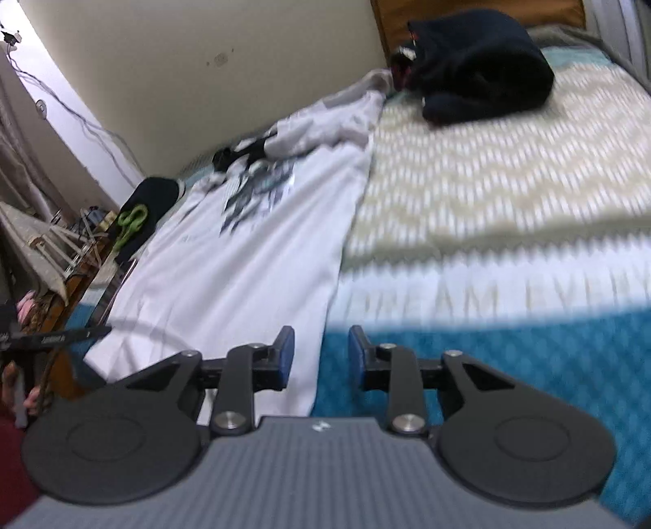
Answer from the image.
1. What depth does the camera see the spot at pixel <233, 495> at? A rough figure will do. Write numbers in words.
four centimetres
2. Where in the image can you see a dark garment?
<480, 61>
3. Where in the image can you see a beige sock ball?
not found
